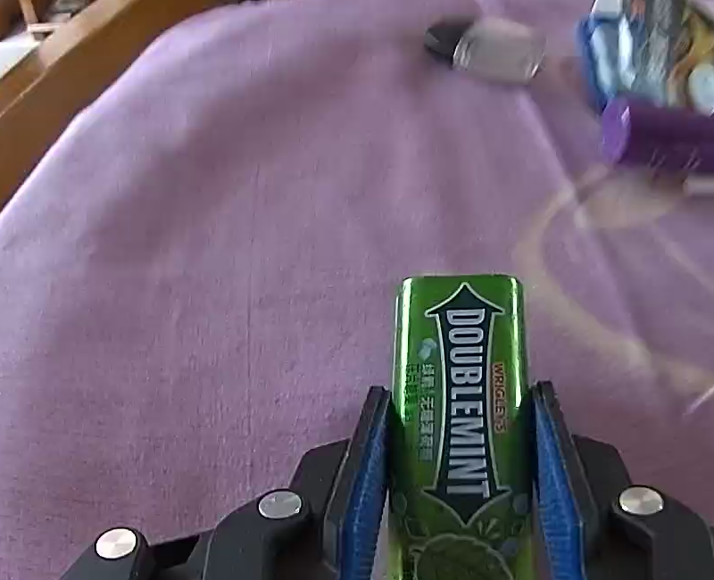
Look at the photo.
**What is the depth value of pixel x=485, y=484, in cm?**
9.9

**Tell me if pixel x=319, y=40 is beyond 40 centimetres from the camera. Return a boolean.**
False

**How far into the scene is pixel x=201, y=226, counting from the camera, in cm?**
17.7

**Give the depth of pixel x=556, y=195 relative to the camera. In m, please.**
0.174

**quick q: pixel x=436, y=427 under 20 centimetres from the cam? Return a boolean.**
True

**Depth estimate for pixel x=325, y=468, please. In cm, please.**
9.1

